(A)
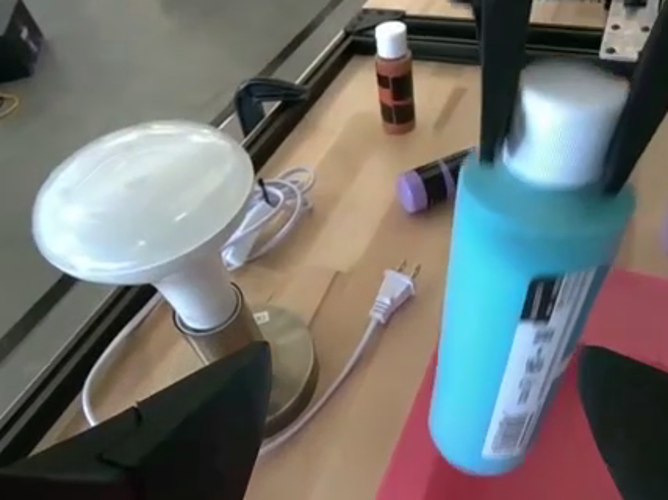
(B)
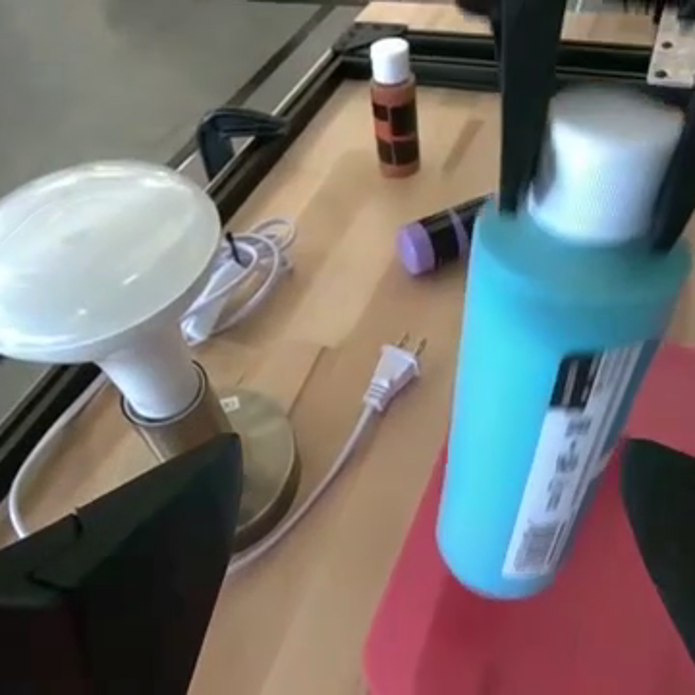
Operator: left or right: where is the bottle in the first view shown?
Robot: Right
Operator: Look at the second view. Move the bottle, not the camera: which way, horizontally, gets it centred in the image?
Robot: Left
